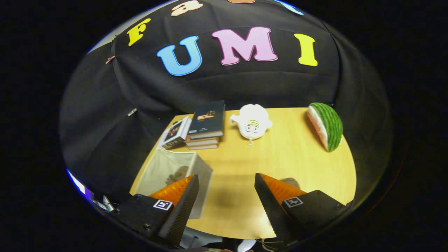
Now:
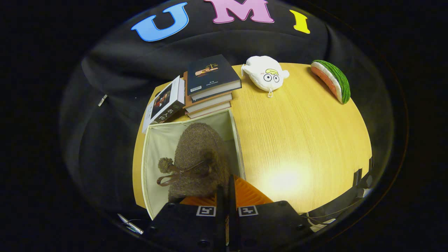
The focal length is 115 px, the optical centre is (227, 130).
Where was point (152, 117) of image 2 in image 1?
[164, 141]
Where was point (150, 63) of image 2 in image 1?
[173, 96]
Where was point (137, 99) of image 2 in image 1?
[159, 120]
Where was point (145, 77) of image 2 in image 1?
[168, 105]
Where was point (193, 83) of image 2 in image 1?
[193, 126]
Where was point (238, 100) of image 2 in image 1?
[224, 143]
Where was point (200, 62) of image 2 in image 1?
[206, 106]
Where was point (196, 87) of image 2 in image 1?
[193, 130]
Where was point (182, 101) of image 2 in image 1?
[184, 137]
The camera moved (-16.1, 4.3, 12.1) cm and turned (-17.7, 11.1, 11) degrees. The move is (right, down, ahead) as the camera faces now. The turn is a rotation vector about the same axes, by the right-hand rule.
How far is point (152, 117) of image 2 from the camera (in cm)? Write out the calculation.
Same point in image 1: (164, 141)
Lens distortion: too large to triangulate
Depth by eye ≈ 38.4 cm
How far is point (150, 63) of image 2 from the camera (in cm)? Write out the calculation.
Same point in image 1: (173, 96)
Lens distortion: too large to triangulate
Depth by eye ≈ 44.8 cm
